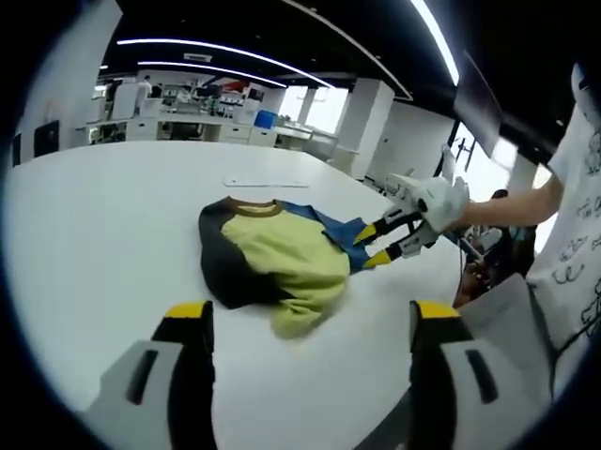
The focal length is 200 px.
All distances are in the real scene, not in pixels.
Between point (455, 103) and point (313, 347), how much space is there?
3.148 ft

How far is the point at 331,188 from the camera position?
30.13 inches

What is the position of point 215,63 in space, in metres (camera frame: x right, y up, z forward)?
(-3.021, 5.090, 4.320)

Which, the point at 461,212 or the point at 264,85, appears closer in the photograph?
the point at 461,212

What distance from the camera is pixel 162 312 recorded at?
163 millimetres

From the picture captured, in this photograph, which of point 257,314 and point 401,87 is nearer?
point 257,314

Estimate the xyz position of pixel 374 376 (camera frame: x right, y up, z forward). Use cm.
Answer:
(7.8, -18.6, 17.2)

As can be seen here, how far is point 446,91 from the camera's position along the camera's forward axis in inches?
108.55

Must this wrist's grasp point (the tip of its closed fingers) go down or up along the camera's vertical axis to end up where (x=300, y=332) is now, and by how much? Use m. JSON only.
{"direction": "down", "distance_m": 0.083}

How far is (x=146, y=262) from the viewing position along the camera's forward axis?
0.681 ft

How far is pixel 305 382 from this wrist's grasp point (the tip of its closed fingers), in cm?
12.1

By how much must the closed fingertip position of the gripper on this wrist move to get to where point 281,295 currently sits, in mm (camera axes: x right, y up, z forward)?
(-32, -43, 109)

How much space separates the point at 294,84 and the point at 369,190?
272.19 inches

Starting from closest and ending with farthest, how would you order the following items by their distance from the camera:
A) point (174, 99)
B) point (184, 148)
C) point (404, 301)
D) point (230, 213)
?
point (404, 301) < point (230, 213) < point (184, 148) < point (174, 99)

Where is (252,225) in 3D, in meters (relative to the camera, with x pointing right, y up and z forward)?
(-0.110, -0.009, 0.373)

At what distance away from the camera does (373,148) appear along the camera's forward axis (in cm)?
454.1

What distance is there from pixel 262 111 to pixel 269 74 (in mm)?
4889

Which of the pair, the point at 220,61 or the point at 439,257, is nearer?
the point at 439,257

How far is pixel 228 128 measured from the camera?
81.91 inches

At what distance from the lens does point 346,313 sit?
0.26 meters

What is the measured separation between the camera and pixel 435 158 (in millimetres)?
4049

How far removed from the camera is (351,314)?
25.8cm

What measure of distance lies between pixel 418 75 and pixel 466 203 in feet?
14.46

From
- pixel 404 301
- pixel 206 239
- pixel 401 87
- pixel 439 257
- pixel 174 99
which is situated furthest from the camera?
pixel 174 99

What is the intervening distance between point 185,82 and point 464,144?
7644 mm

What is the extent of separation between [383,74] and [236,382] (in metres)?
5.02

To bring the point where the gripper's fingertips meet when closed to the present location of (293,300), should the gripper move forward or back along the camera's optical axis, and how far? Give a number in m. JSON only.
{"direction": "forward", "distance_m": 0.098}
